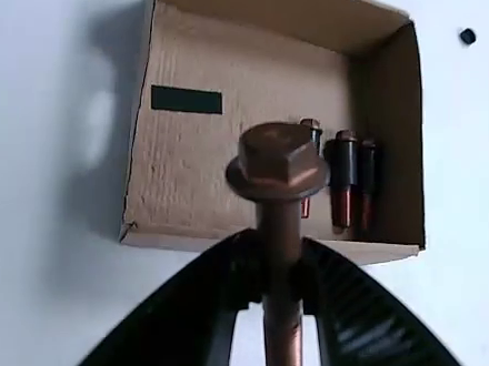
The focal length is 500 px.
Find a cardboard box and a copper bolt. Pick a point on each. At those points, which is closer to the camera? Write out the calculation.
Cardboard box: pixel (282, 47), depth ≈ 40.4 cm
Copper bolt: pixel (277, 169), depth ≈ 10.9 cm
Depths: 10.9 < 40.4
Answer: copper bolt
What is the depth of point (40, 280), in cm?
29.3
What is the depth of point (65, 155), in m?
0.320
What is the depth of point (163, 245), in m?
0.305
